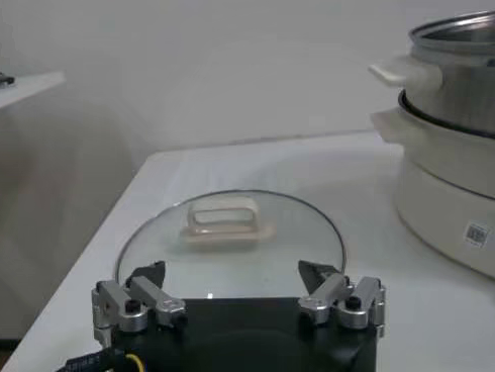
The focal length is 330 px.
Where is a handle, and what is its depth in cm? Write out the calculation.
Pixel: (406, 73)
Endpoints: (372, 73), (441, 73)
Size in the image = 441 - 372 = 69 px
True size: about 6.4 cm
Depth = focal length * true size / size in the image = 330 * 6.4 / 69 = 30.6 cm
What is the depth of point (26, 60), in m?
0.705
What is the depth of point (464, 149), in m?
0.295
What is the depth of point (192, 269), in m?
0.403
